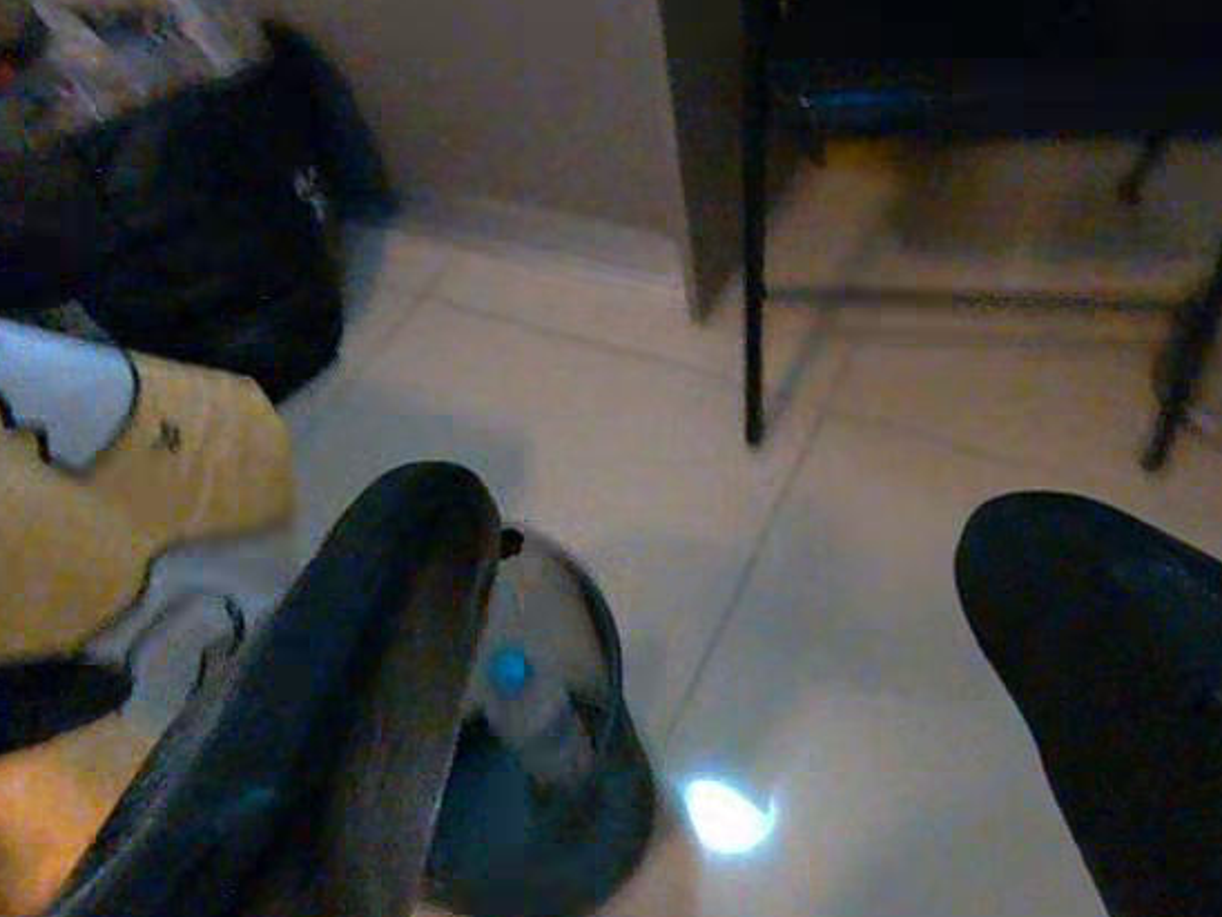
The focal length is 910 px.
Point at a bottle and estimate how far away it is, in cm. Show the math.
Location: (529, 712)
Edges: (506, 742), (566, 692)
Span in pixels = sqrt((566 - 506)**2 + (742 - 692)**2) = 78 px
Physical span ~ 5.7 cm
Depth = focal length * physical span / span in pixels = 910 * 5.7 / 78 = 66.5 cm
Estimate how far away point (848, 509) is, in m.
0.905
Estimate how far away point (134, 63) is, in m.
0.928
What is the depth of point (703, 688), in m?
0.819
